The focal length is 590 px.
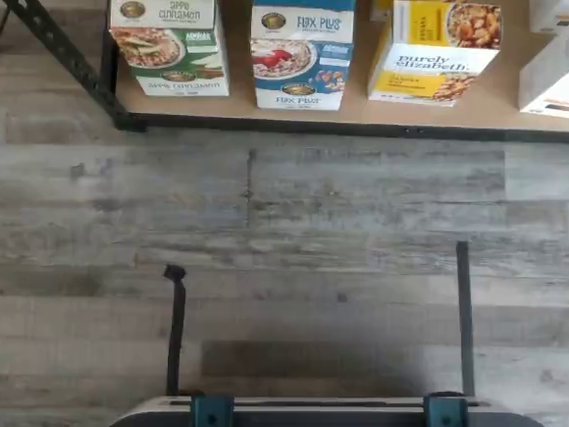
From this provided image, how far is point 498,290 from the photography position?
0.94 meters

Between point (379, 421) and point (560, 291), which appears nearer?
point (379, 421)

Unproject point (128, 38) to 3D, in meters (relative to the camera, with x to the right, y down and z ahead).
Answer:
(-0.190, -0.211, 0.734)

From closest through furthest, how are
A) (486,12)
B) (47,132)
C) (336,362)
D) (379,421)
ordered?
(379,421) → (486,12) → (336,362) → (47,132)

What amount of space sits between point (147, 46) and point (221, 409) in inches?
17.56

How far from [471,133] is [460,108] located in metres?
0.05

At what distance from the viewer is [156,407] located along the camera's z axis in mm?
632

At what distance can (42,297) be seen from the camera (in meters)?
0.95

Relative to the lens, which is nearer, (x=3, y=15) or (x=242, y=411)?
(x=242, y=411)

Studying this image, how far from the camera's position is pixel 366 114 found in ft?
2.99

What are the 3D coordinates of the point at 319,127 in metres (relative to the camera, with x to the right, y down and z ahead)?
(0.055, -0.137, 0.940)

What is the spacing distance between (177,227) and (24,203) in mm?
250

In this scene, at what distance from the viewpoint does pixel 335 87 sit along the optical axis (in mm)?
821

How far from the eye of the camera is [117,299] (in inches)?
37.42

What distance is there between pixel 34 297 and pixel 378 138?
0.61m

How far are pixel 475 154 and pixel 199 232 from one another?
0.47 m

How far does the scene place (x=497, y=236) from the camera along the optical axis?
0.95 meters

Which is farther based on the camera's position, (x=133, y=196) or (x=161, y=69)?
(x=133, y=196)

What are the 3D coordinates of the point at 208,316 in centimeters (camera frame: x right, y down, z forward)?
(-12.2, 16.5, 94.3)

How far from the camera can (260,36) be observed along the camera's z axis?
712mm

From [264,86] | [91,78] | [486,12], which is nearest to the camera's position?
[486,12]

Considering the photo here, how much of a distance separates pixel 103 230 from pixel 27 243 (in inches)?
4.77

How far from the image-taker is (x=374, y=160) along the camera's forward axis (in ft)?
3.20
